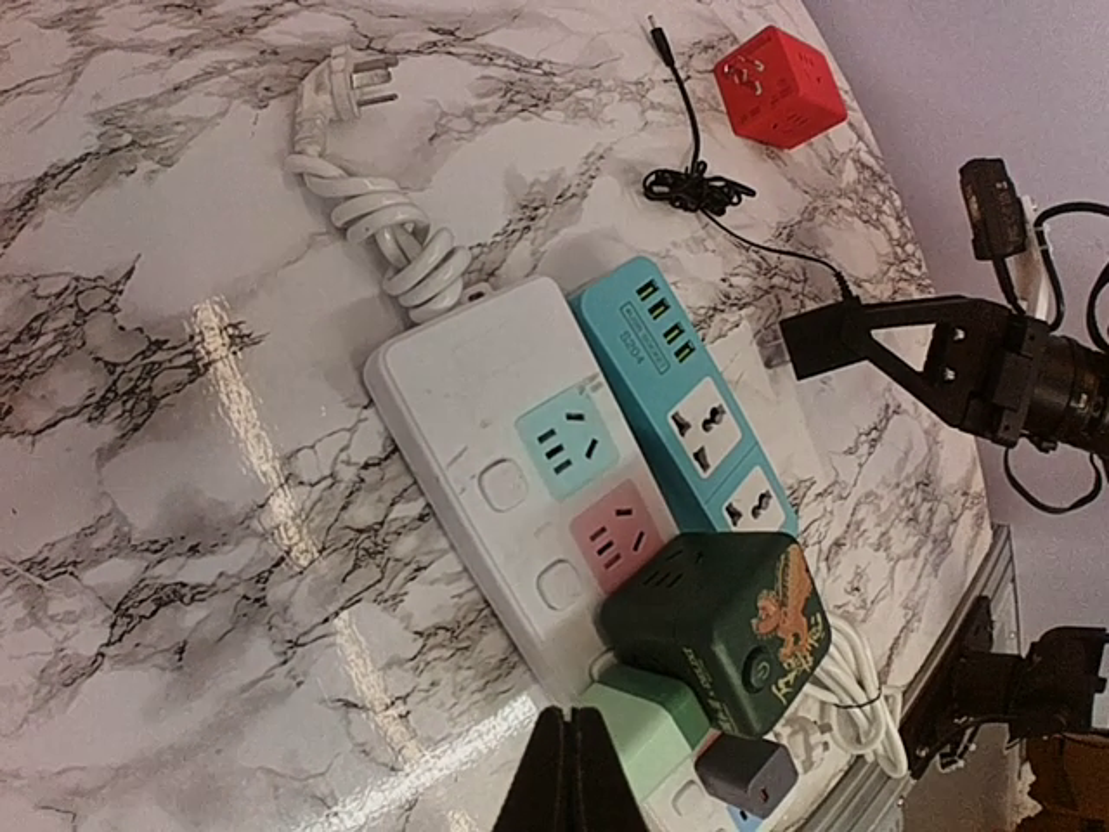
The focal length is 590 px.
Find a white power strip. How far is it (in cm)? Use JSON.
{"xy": [494, 399], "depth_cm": 20.0}
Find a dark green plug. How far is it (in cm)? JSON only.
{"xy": [721, 614], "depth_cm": 16.7}
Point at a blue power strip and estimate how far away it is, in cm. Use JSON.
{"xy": [718, 481], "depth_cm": 25.0}
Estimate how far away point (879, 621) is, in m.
0.365
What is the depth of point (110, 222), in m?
0.161
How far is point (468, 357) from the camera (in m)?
0.197
